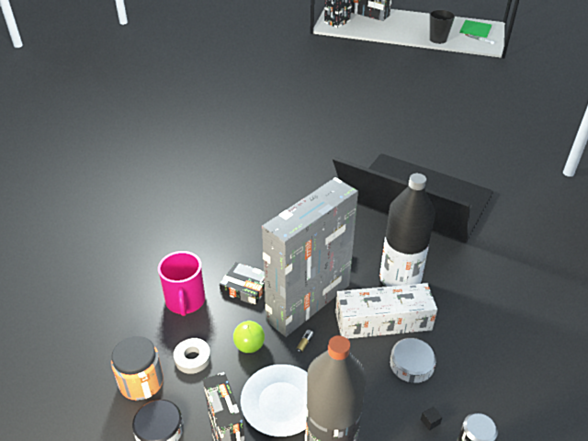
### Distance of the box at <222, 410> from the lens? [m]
0.94

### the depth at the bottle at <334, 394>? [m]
0.88

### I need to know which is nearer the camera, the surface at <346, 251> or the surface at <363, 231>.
surface at <346, 251>

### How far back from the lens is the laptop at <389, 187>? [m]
1.38

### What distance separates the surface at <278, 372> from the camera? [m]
1.18

